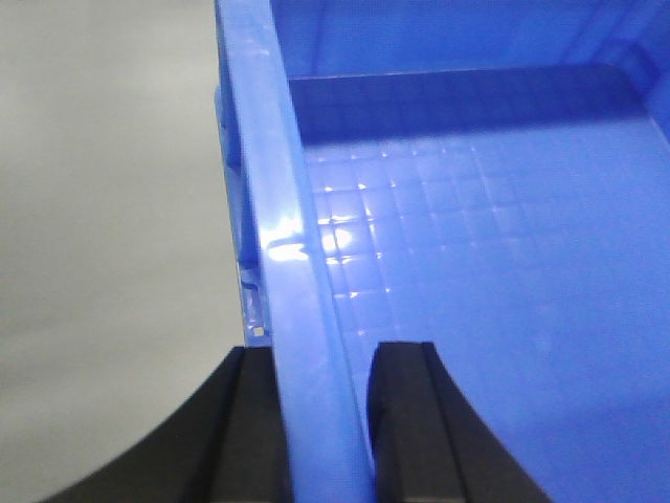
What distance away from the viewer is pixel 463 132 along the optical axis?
13.40 inches

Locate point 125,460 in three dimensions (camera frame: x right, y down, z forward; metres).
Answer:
(-0.026, 0.031, 0.070)

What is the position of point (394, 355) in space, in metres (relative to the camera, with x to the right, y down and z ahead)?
(0.014, 0.025, 0.100)

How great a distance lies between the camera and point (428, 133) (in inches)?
13.25

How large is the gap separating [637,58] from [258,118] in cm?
39.7

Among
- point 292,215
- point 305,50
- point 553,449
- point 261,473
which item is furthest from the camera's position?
point 305,50

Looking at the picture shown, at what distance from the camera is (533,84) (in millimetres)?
365

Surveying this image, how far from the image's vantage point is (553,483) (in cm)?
25.7

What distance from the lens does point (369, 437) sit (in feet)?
0.34

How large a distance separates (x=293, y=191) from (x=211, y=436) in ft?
0.17

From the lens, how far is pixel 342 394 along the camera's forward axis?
10.6 centimetres

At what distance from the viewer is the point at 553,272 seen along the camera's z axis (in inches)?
12.10

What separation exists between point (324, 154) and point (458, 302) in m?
0.12

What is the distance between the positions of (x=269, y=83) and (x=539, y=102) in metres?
0.28

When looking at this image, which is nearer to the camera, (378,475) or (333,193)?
(378,475)

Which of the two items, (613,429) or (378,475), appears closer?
(378,475)

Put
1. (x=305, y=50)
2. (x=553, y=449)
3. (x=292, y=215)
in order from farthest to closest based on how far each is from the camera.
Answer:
(x=305, y=50) → (x=553, y=449) → (x=292, y=215)

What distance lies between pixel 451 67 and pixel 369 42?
2.39 inches

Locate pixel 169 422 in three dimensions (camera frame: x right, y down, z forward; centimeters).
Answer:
(-2.3, 3.0, 7.9)

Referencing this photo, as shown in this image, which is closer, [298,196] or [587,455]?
[298,196]

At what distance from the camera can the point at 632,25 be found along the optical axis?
395 millimetres

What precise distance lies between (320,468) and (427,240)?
22.4 cm

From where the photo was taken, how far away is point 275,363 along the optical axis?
10.2 centimetres
